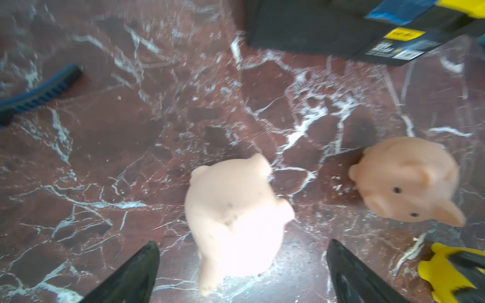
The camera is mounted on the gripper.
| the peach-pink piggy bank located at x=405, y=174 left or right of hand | right |
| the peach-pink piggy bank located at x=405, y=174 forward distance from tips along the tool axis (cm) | 11.4 |
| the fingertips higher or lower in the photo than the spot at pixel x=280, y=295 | higher |
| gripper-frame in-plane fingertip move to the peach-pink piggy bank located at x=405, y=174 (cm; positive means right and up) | (20.3, -3.1) |
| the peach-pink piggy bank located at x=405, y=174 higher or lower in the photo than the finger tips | higher |
